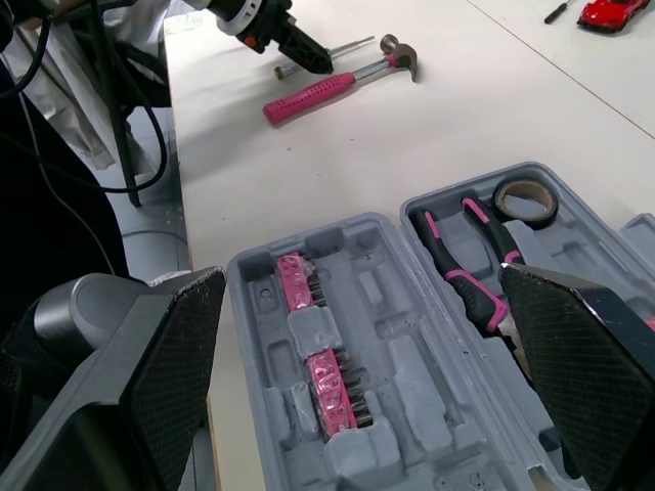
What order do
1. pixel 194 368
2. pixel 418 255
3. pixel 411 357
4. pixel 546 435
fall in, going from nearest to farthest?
pixel 194 368
pixel 546 435
pixel 411 357
pixel 418 255

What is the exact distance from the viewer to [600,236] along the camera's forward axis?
10.28 inches

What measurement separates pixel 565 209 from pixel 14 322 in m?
0.453

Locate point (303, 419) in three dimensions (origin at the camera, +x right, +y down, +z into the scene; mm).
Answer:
(-14, 94, 215)

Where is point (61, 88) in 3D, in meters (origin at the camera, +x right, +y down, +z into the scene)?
(-0.664, -0.395, 0.981)

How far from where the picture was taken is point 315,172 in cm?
35.9

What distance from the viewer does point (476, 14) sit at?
0.494m

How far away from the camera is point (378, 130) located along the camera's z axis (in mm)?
383

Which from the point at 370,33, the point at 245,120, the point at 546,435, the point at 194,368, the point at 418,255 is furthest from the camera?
the point at 370,33

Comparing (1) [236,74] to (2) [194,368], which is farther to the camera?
(1) [236,74]

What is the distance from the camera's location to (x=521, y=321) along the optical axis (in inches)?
3.64

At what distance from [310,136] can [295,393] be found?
0.254 meters

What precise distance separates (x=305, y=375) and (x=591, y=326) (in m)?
0.187

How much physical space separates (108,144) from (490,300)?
46.68 inches

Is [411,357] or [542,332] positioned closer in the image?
[542,332]

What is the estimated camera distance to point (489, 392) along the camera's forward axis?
0.706 ft

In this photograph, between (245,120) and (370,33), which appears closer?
(245,120)

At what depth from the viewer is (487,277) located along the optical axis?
0.260m

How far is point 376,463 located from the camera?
0.198 metres

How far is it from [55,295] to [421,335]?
30.8 centimetres

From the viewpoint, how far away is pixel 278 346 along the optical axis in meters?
0.250

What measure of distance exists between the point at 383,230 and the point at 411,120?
6.02 inches

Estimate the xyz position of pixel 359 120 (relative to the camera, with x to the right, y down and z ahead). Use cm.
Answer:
(3.1, -12.6, 39.7)
